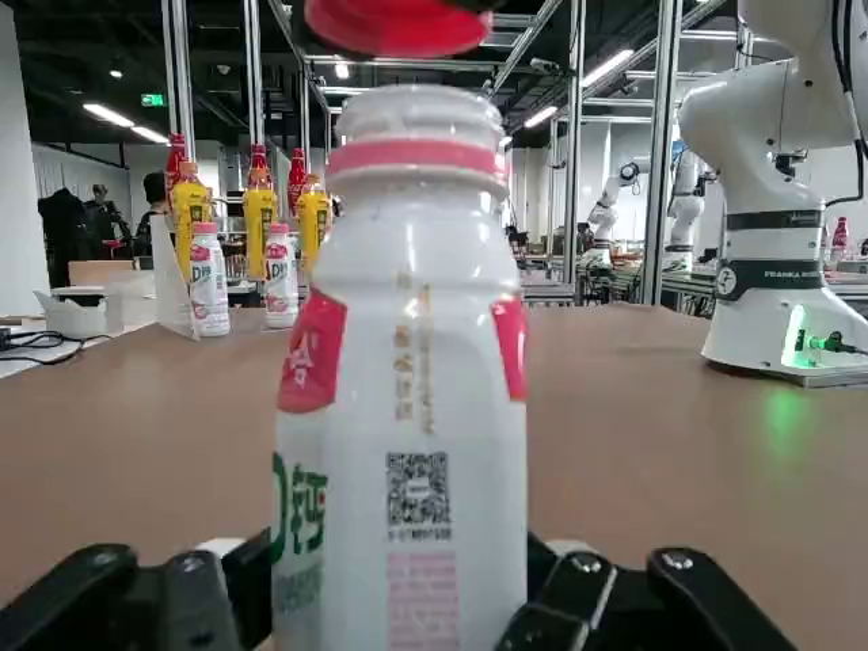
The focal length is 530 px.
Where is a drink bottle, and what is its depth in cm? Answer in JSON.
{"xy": [400, 448], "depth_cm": 9.8}
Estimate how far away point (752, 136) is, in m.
0.63
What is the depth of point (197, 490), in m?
0.37
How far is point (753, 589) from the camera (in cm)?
26.3
